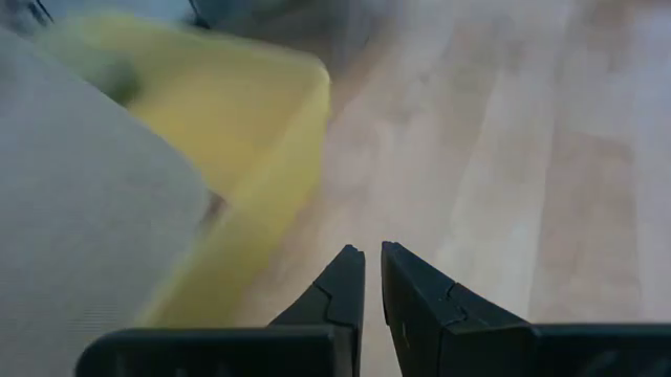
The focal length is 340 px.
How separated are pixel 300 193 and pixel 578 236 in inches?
6.27

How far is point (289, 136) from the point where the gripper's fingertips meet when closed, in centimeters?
6.5

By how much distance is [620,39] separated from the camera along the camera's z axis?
33.0 cm

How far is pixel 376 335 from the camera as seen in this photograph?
0.160m

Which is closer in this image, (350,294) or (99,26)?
(350,294)

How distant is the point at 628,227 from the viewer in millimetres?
194

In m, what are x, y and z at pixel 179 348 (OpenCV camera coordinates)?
(-0.017, 0.016, 0.035)

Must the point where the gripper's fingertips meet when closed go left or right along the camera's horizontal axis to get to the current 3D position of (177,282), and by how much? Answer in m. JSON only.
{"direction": "left", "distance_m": 0.064}

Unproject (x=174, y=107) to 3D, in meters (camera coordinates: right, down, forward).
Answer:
(-0.114, -0.059, 0.235)

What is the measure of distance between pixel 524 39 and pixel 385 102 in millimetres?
176

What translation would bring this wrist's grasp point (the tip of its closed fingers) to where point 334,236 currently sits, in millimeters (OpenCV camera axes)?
(-12, 6, 86)

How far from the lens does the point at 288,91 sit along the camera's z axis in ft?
0.620

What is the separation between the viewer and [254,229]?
152 mm

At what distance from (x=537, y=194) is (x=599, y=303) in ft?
0.230

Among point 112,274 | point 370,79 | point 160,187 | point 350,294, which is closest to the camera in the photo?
point 350,294

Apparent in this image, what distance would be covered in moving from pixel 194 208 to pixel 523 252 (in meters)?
0.169

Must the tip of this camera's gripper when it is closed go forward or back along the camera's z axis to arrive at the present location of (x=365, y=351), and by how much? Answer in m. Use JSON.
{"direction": "forward", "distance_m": 0.046}

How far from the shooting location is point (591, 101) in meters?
0.269

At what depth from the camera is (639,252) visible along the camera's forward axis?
0.603ft

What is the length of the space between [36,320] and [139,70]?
0.620 feet

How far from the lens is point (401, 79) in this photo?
0.968ft

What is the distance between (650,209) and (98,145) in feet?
0.950

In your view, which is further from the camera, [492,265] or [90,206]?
[492,265]

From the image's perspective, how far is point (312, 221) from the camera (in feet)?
0.664

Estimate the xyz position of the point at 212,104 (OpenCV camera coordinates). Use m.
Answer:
(-0.082, -0.057, 0.219)

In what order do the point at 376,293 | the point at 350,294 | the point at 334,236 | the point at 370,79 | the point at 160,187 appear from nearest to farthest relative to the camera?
the point at 350,294, the point at 160,187, the point at 376,293, the point at 334,236, the point at 370,79
